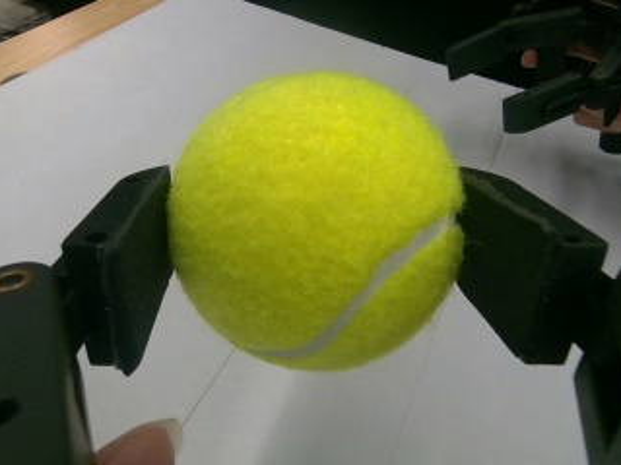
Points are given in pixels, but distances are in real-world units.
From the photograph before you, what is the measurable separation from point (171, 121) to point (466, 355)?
0.904 feet

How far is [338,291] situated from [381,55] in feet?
1.43

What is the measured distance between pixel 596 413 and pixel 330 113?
0.234 feet

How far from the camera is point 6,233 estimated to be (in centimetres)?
24.6

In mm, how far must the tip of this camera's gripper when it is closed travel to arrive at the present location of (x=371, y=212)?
29

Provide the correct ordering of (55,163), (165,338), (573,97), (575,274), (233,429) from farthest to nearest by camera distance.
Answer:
(55,163) → (573,97) → (165,338) → (233,429) → (575,274)

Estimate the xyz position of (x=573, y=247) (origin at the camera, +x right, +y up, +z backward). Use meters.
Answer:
(0.046, -0.003, -0.076)

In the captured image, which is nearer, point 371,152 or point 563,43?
point 371,152

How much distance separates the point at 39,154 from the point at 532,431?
1.165ft

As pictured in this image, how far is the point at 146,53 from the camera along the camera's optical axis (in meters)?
0.40

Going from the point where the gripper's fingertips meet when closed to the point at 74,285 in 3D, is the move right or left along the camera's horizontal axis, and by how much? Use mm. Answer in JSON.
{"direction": "left", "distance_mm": 40}

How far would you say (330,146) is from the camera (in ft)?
0.27

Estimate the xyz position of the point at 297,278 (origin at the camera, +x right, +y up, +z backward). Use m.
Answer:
(-0.003, -0.009, -0.083)

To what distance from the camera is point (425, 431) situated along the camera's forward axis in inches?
8.25

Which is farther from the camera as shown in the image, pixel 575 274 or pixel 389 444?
pixel 389 444

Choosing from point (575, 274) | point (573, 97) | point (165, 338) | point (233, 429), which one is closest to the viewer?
point (575, 274)

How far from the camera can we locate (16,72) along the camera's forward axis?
39.1 cm

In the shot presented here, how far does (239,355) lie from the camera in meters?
0.22

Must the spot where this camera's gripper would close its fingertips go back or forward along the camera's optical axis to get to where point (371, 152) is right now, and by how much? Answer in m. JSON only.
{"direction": "back", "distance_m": 0.023}

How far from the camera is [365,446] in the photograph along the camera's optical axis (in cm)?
20.1

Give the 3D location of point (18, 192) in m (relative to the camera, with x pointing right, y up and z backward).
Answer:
(-0.196, 0.027, -0.268)

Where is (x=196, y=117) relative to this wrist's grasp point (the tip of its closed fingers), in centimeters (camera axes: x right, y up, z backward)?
(-9.3, 9.2, -24.0)

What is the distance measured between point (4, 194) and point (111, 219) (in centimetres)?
24.9

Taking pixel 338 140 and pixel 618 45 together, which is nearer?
pixel 338 140

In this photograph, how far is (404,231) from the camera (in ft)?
0.28

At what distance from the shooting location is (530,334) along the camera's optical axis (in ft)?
0.28

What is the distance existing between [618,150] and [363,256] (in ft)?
1.15
